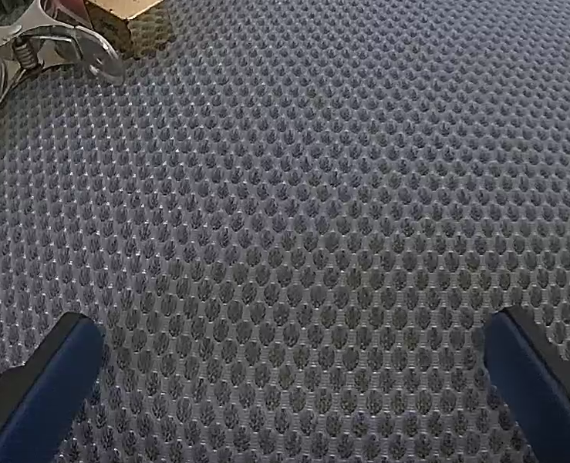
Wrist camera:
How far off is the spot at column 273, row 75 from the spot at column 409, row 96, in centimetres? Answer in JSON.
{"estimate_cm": 5.4}
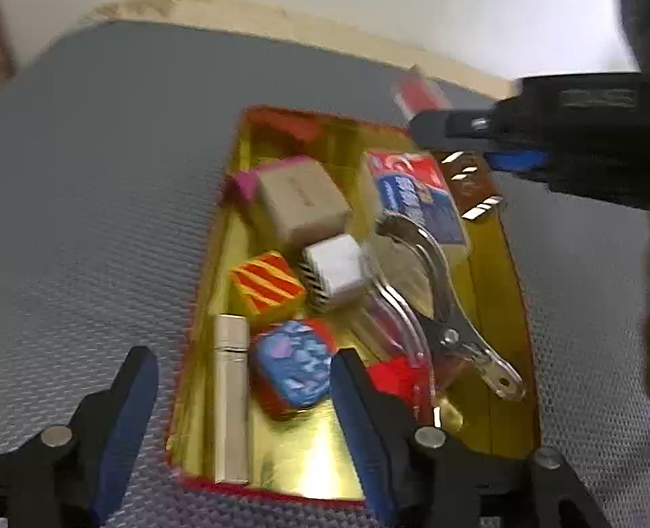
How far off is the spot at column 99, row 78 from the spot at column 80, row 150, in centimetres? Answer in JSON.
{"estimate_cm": 12.0}
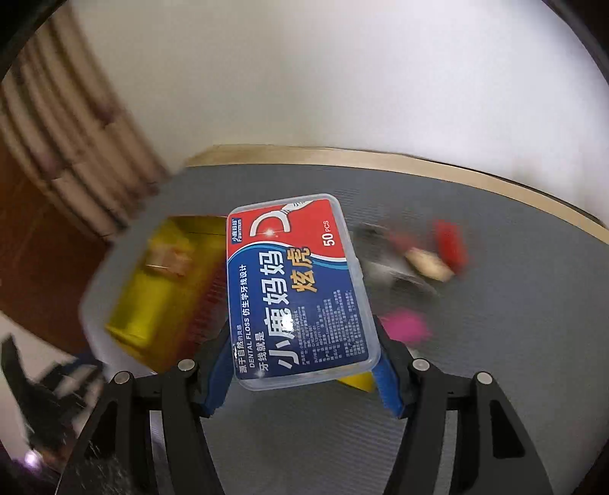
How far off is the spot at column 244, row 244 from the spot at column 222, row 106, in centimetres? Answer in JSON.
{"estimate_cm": 49.4}
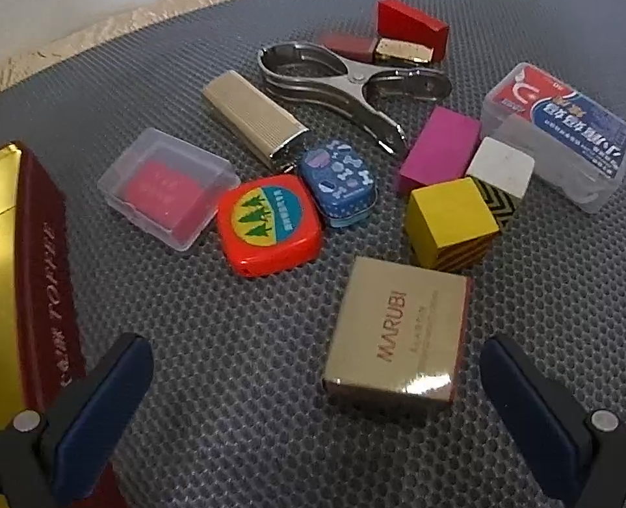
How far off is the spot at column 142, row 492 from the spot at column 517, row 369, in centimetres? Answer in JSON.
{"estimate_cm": 16.2}
